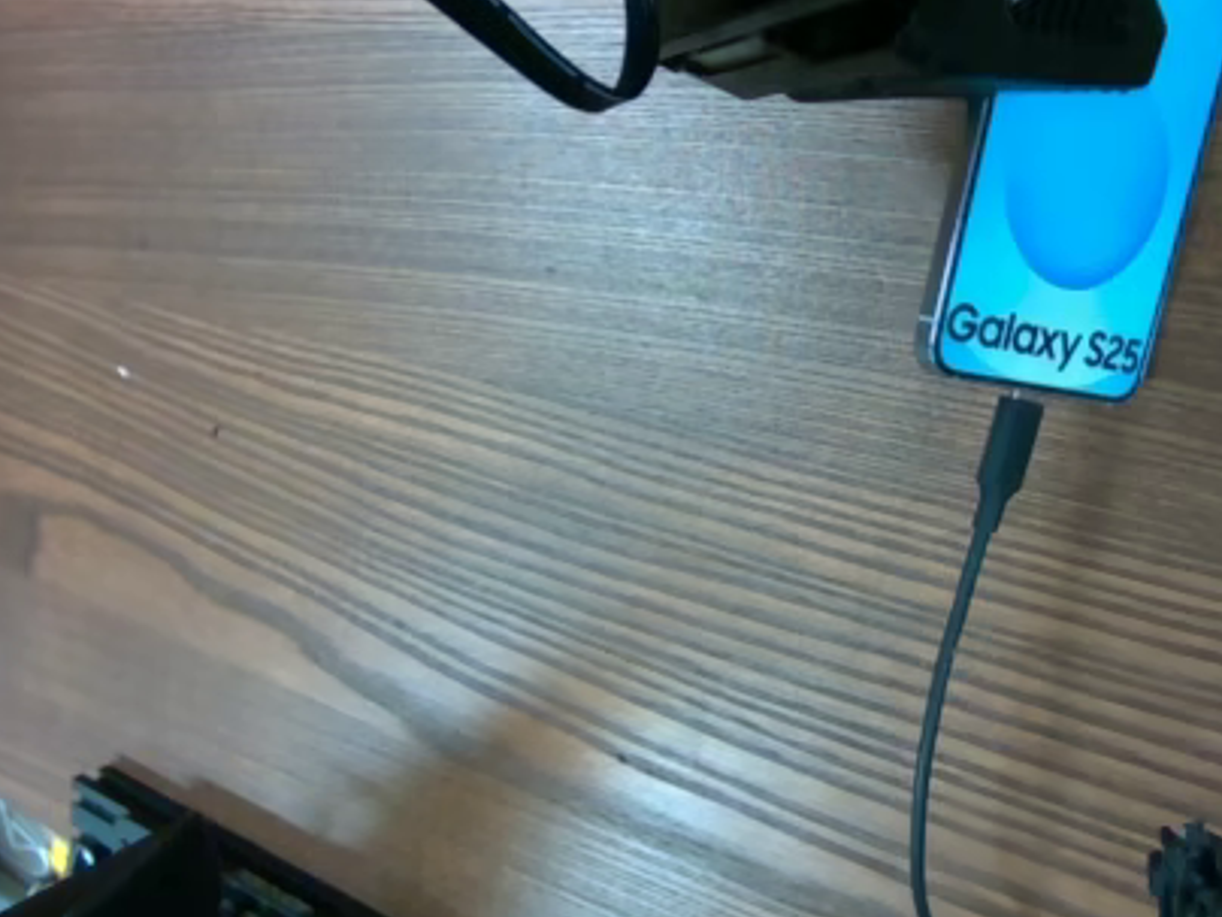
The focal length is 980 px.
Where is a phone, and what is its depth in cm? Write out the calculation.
Pixel: (1069, 216)
Opposite edges: (975, 143), (1186, 198)
Apparent size = √((1186 - 975)² + (198 - 143)²) = 218 px
Real size ≈ 4.9 cm
Distance = focal length × real size / apparent size = 980 × 4.9 / 218 = 22.0 cm
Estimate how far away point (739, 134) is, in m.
0.303
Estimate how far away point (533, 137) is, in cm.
33.8
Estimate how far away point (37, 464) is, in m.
0.499
